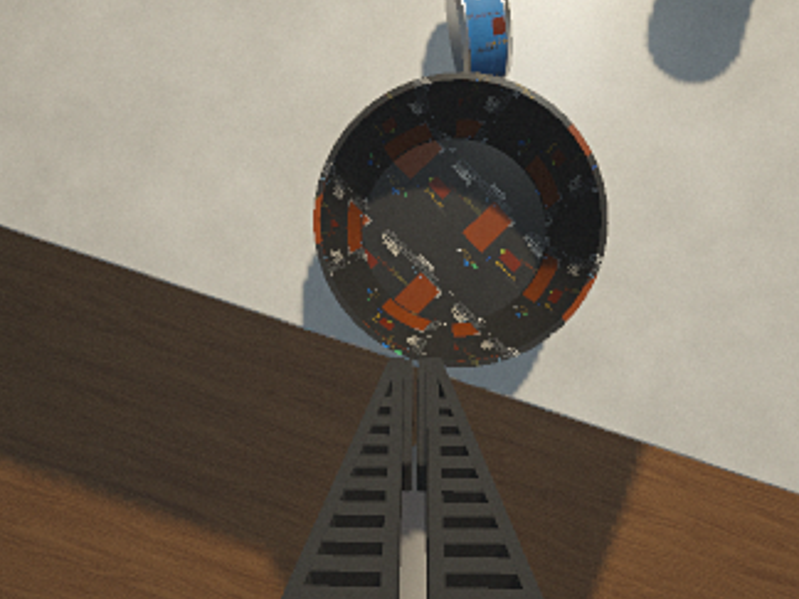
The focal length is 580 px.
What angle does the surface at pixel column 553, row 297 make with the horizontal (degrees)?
79 degrees
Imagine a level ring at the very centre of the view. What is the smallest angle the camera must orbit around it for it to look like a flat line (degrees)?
86 degrees
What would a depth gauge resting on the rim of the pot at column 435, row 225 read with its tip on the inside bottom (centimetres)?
8.7 centimeters
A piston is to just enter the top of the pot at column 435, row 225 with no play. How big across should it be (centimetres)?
18.6 centimeters
